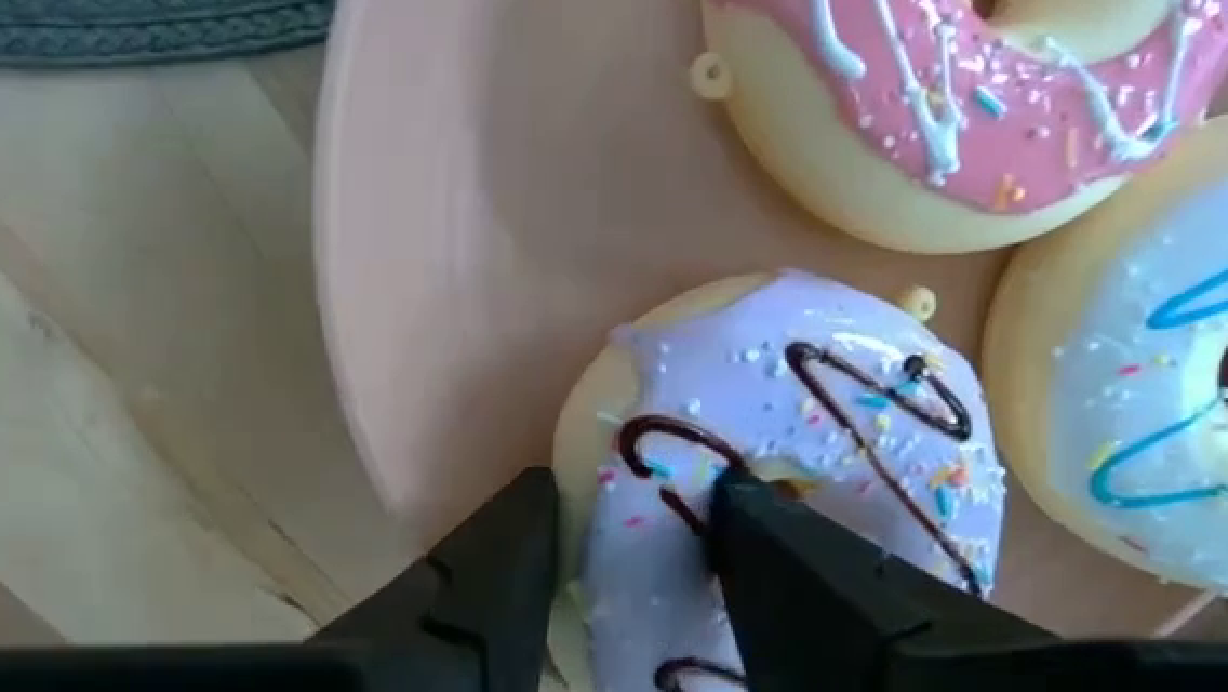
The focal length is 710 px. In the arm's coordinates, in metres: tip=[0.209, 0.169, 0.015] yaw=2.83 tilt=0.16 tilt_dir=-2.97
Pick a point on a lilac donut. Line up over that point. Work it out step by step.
Lilac donut: pixel (820, 450)
Spot straight below the gripper: (646, 496)
Gap right in the picture ≈ 0.022 m
Gap up in the picture ≈ 0.011 m
Picture right, in the arm's axes = (cos(yaw), sin(yaw)) = (cos(2.83), sin(2.83)) = (-0.952, 0.307)
Picture up, in the arm's axes = (-sin(yaw), cos(yaw)) = (-0.307, -0.952)
Move = gap right × picture right + gap up × picture up = 0.022 × (-0.952, 0.307) + 0.011 × (-0.307, -0.952) = (-0.024, -0.004) m
New position = tip + move = (0.209, 0.169) + (-0.024, -0.004) = (0.185, 0.165) m
Length of the move = √((-0.024)² + (-0.004)²) = 0.024 m
Lined up already (within 0.02 m)? 0.024 ≥ 0.02, so no
